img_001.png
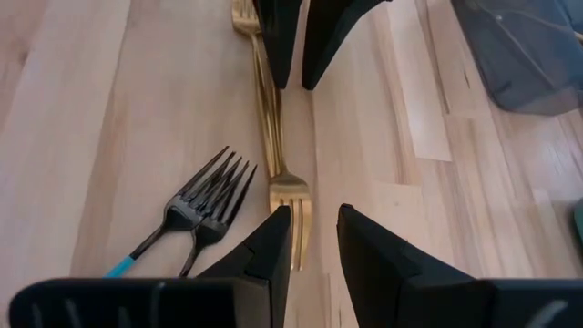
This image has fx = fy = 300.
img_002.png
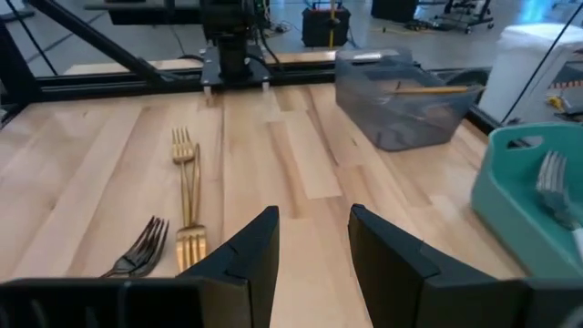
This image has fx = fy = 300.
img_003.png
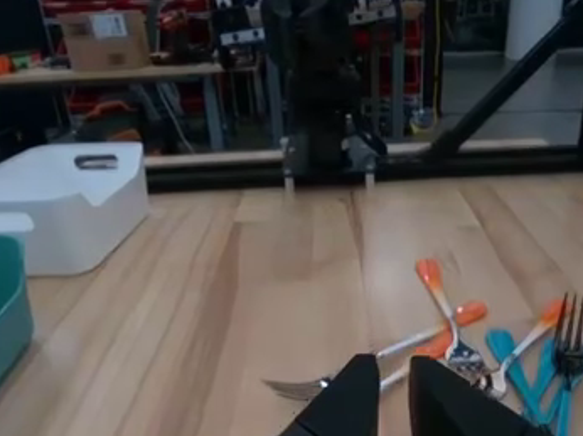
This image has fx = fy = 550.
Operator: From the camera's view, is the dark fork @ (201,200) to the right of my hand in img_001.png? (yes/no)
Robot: No.
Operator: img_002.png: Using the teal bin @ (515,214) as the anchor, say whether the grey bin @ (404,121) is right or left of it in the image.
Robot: Left.
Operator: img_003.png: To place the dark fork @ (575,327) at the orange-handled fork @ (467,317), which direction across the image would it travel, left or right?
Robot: Left.
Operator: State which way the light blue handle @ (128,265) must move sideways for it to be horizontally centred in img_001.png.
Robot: Right.
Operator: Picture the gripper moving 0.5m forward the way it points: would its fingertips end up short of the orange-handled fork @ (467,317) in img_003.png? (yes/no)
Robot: No.
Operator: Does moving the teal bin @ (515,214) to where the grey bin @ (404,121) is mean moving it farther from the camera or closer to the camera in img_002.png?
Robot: Farther.
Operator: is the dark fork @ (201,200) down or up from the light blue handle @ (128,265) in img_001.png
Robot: Up.
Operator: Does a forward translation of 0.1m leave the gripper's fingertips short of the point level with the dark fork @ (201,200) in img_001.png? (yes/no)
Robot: No.
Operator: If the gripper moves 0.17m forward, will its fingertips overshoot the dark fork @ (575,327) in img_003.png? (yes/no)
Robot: No.
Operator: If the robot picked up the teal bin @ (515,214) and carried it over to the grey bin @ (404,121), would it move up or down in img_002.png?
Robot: Up.
